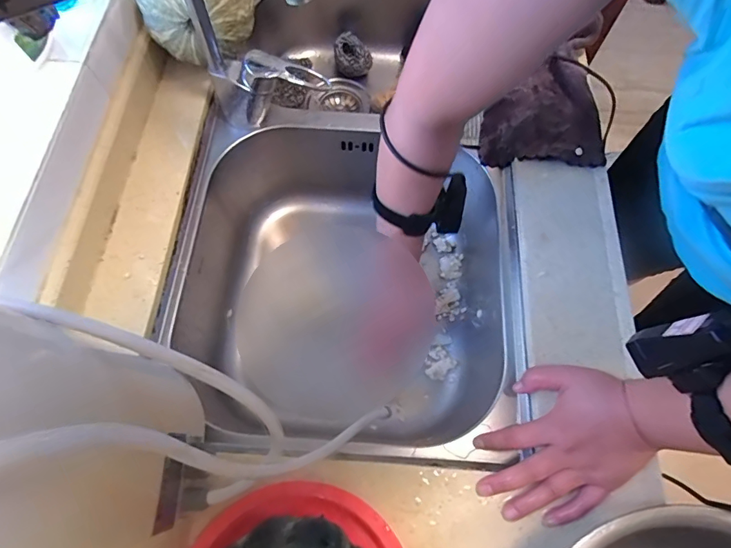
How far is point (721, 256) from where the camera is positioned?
40.1 centimetres

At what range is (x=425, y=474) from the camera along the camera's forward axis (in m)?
0.406

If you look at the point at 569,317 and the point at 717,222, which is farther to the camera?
the point at 569,317

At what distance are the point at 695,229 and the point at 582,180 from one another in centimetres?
14.3

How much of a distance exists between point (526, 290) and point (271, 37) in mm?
582

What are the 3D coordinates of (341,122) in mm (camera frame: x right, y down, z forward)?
(-33, -208, 586)

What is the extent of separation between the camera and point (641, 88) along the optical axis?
1.405m

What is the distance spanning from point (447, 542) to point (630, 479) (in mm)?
174

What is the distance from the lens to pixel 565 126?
53.5cm

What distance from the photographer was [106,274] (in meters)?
0.471

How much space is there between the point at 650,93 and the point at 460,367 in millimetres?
1329

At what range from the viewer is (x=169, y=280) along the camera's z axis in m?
0.494

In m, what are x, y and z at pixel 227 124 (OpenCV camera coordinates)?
(-0.189, -0.205, 0.587)

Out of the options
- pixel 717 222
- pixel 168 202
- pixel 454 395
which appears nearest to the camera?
pixel 717 222

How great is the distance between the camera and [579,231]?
502 millimetres

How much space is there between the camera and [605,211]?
509 millimetres

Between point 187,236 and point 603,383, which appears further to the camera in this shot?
point 187,236

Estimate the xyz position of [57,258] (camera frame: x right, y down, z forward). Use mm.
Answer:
(-310, -16, 431)

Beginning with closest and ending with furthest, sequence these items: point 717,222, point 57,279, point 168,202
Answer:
point 717,222 < point 57,279 < point 168,202

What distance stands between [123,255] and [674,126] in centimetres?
52.7

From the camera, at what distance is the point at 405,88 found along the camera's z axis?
0.392 metres

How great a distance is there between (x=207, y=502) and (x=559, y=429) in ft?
1.040

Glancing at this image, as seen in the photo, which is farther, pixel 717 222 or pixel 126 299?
pixel 126 299
